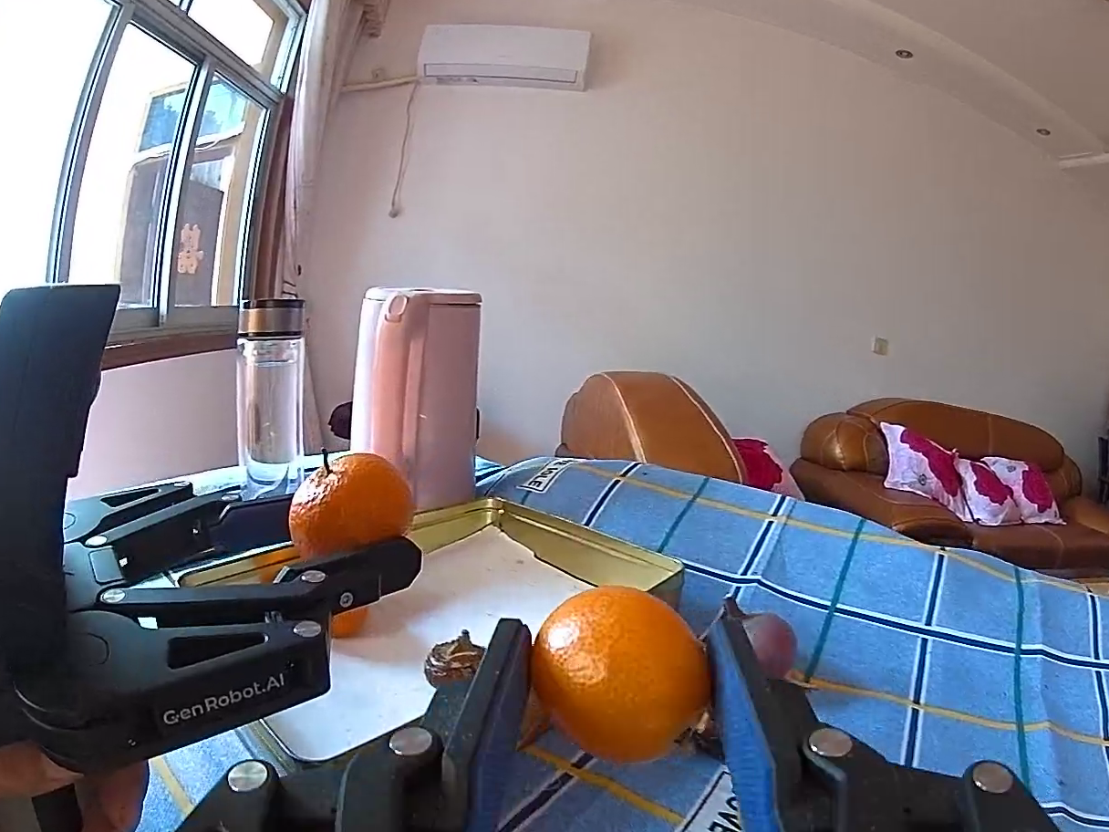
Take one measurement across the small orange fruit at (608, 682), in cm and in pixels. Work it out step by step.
True size ≈ 3.3 cm
Edges: (562, 729), (677, 614)
Apparent size = √((677 - 562)² + (729 - 614)²) = 163 px
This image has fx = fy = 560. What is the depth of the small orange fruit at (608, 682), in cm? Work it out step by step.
Depth = focal length · true size / apparent size = 560 · 3.3 / 163 = 11.3 cm
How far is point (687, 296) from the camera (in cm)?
254.6
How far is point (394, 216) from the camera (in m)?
2.26
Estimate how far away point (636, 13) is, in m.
2.06
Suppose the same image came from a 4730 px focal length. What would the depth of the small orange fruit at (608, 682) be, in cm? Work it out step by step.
Depth = focal length · true size / apparent size = 4730 · 3.3 / 163 = 95.8 cm
